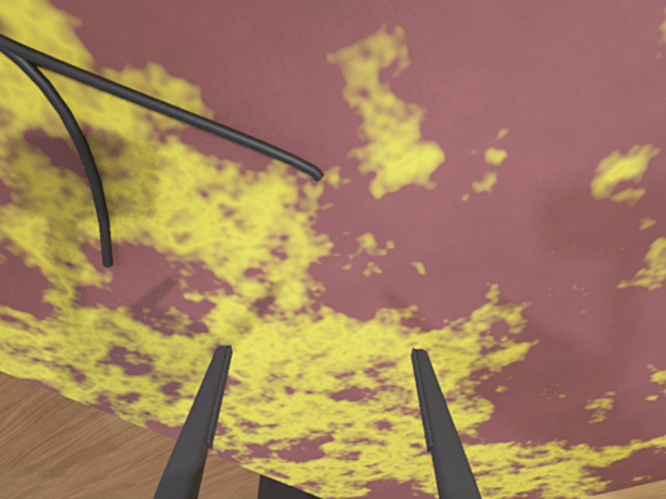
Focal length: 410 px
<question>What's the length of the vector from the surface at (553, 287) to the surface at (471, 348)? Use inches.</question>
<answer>3.1</answer>
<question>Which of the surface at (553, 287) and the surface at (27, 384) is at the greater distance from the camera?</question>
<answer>surface at (27, 384)</answer>
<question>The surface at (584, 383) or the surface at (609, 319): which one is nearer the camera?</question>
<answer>surface at (609, 319)</answer>
